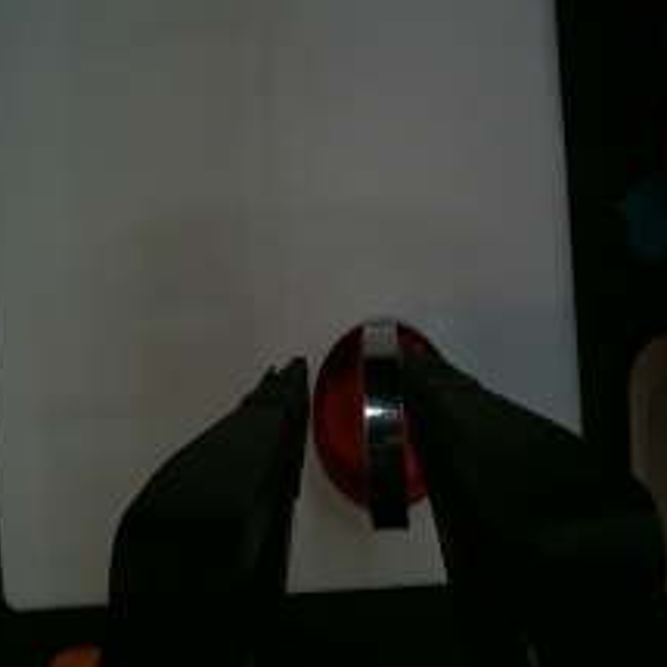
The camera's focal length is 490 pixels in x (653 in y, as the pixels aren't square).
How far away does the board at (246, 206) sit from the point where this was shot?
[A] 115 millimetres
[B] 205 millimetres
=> B
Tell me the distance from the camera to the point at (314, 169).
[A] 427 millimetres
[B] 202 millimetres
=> B
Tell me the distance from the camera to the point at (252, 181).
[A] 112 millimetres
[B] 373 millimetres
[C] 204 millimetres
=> C
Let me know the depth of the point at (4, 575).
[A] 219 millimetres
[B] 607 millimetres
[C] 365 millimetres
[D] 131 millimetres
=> A
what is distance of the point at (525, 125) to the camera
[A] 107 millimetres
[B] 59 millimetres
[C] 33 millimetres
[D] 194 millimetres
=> D
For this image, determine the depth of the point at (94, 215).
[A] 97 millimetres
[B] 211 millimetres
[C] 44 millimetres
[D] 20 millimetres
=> B
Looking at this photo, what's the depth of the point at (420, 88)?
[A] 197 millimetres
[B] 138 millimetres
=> A
